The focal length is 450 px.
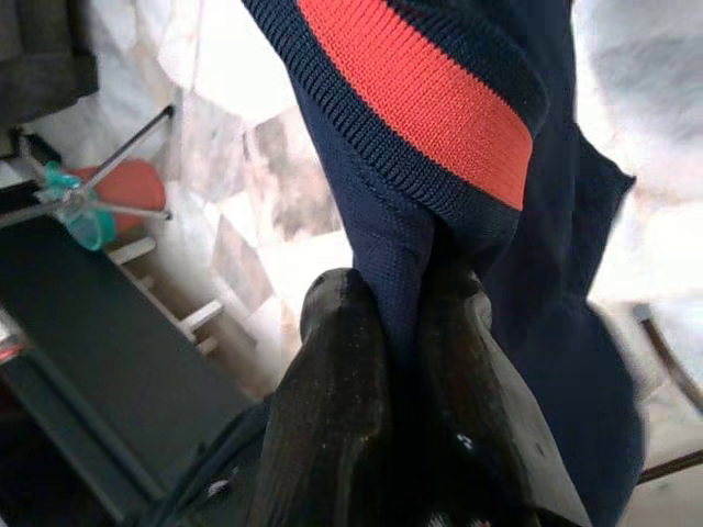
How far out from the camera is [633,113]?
25.45 inches

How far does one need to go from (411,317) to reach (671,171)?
752 millimetres

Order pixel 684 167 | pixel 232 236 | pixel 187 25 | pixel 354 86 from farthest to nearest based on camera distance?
pixel 232 236
pixel 187 25
pixel 684 167
pixel 354 86

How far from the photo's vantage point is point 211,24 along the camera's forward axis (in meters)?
1.023

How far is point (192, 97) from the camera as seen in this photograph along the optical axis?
1.169 meters

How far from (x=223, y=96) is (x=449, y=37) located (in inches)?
45.46

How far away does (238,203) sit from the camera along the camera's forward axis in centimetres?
125.5

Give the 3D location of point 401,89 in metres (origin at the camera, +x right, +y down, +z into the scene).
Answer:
(0.007, -0.026, 0.066)

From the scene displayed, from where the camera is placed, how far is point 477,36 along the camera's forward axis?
0.213ft

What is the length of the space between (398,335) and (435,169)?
26 mm

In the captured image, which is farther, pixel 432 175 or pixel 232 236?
pixel 232 236

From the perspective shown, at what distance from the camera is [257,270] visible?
1.345 metres

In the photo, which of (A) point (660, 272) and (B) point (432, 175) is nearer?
(B) point (432, 175)

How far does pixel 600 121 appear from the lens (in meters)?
0.674

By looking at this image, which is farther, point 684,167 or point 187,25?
point 187,25

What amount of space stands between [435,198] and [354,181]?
0.013 metres

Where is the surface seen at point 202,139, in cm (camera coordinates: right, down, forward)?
(-42.1, -33.5, 122.3)

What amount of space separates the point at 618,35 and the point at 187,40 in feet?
3.081

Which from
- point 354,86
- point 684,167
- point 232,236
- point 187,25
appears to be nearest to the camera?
point 354,86

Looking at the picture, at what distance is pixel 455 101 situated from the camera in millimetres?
67

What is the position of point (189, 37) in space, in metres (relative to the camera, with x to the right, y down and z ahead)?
(-0.405, -0.546, 1.081)

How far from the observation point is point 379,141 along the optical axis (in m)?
0.068
